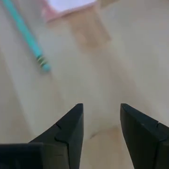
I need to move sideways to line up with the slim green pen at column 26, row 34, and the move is 95 millimeters left.
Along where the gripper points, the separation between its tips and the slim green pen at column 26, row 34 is 110 millimeters.
